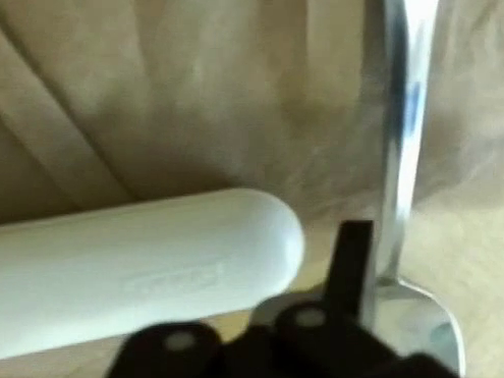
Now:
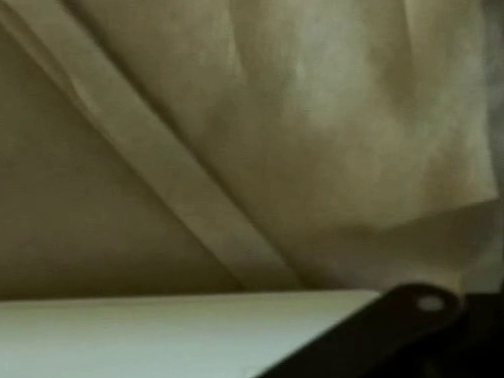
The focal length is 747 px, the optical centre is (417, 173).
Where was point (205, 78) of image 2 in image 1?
[103, 66]
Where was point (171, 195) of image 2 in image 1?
[58, 169]
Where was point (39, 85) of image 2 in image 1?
out of view
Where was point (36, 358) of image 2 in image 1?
out of view
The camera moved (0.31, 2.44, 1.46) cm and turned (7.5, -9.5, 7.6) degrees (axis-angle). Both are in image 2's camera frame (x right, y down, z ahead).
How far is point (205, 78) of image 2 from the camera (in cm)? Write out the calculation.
Same point in image 1: (103, 66)
Lens distortion: small
With the camera's turn undone = (103, 66) rotated by (-7.5, 9.5, -7.6) degrees = (238, 199)
Parallax in y = 199 - 78 = 121 px
Pixels from centre = 199 - 173 = 26 px
Depth = (focal length * move down - pixels from centre * move ahead) / parallax = (747 * 2.44 - 26 * 1.46) / 121 = (1822.68 - 37.96) / 121 = 1784.72 / 121 = 14.7 cm
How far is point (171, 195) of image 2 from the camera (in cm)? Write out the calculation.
Same point in image 1: (58, 169)
Lens distortion: small
With the camera's turn undone = (58, 169) rotated by (-7.5, 9.5, -7.6) degrees = (206, 302)
Parallax in y = 302 - 195 = 107 px
Pixels from centre = 302 - 173 = 129 px
Depth = (focal length * move down - pixels from centre * move ahead) / parallax = (747 * 2.44 - 129 * 1.46) / 107 = (1822.68 - 188.34) / 107 = 1634.34 / 107 = 15.3 cm
